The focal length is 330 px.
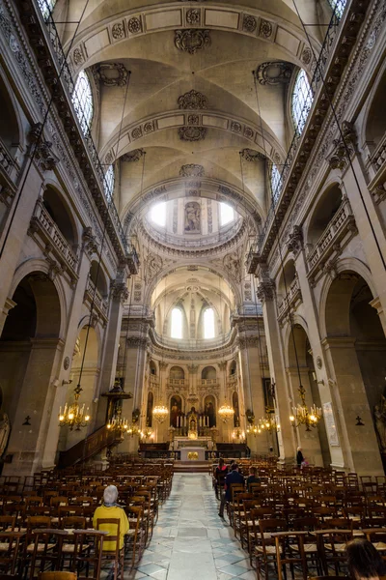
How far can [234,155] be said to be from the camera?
20.0 m

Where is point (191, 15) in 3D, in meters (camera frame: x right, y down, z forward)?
(-0.06, -10.59, 12.65)

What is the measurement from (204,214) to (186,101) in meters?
16.8

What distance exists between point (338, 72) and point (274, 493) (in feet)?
36.7

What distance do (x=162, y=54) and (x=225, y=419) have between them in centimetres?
2870

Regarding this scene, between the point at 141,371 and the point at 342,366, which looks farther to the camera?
the point at 141,371

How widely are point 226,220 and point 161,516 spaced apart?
26.9 meters

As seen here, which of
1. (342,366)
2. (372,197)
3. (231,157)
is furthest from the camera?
(231,157)

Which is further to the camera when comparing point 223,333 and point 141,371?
point 223,333

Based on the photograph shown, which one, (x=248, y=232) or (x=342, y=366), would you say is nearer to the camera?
(x=342, y=366)

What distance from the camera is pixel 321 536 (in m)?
4.21

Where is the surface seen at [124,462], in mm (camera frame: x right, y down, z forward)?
(-3617, 9159, 17375)

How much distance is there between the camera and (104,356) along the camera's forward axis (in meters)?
16.8

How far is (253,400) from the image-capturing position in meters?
24.1

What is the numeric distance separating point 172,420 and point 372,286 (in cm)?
3026

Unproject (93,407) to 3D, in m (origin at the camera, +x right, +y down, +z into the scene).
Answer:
(-4.66, 5.47, 15.25)

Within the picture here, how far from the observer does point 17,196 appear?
27.1ft

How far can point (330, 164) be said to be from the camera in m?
10.0

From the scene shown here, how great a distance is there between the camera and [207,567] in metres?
4.76

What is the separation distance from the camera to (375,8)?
793 centimetres

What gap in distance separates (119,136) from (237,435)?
1028 inches

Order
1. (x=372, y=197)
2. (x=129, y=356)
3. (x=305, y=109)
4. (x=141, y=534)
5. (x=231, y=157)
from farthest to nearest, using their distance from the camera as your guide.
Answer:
(x=129, y=356)
(x=231, y=157)
(x=305, y=109)
(x=372, y=197)
(x=141, y=534)

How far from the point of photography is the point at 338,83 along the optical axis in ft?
31.9
